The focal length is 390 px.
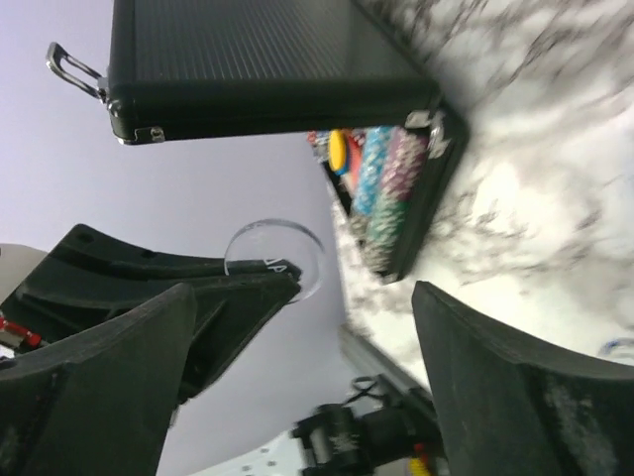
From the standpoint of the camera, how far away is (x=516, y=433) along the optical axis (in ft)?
0.236

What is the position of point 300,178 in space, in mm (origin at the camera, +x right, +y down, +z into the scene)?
(-35, -116, 729)

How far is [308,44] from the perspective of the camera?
0.268 m

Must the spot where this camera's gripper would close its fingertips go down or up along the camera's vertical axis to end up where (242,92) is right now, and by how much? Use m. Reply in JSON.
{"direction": "up", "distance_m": 0.102}

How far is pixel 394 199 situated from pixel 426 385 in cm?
23.2

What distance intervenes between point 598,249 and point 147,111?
25.7 cm

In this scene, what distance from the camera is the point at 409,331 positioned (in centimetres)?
46.7

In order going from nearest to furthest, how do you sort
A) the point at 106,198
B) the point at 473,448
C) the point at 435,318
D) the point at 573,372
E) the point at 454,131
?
the point at 573,372, the point at 473,448, the point at 435,318, the point at 454,131, the point at 106,198

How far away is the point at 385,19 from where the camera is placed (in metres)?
0.389

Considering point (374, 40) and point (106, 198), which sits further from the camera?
point (106, 198)

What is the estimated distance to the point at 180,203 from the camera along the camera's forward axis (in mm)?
681

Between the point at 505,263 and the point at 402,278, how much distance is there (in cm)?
15.0

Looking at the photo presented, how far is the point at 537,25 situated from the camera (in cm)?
22.4

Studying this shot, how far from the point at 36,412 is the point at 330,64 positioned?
0.240 m

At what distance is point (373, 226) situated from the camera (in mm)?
394

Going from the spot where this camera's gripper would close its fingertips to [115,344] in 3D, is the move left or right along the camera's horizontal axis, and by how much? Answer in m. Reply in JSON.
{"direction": "left", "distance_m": 0.041}

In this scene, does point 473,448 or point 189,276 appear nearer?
point 473,448

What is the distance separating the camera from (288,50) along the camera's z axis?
258 mm

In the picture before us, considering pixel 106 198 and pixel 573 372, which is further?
pixel 106 198

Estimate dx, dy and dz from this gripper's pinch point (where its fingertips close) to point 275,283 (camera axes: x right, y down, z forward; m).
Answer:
(-0.015, 0.001, 0.042)

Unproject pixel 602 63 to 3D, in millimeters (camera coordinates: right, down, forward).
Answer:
(141, -88, 192)

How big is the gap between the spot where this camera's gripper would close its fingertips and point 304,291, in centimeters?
5.0

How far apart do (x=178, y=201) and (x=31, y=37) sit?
33.2cm

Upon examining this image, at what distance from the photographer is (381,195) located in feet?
1.181

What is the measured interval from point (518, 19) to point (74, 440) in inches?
11.46

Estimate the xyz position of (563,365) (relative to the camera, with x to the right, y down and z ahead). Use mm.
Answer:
(44, 22, 69)

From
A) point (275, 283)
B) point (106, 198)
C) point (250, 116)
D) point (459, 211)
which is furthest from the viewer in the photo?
point (106, 198)
